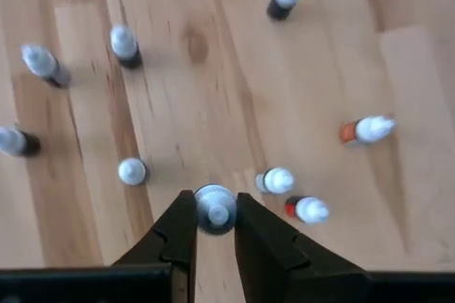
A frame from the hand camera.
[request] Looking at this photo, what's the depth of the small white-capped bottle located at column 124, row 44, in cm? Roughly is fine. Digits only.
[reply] 21
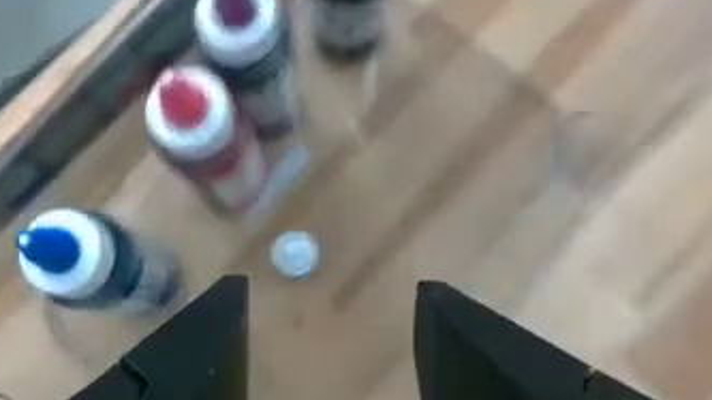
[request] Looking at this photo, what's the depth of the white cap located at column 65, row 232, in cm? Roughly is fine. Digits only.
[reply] 22
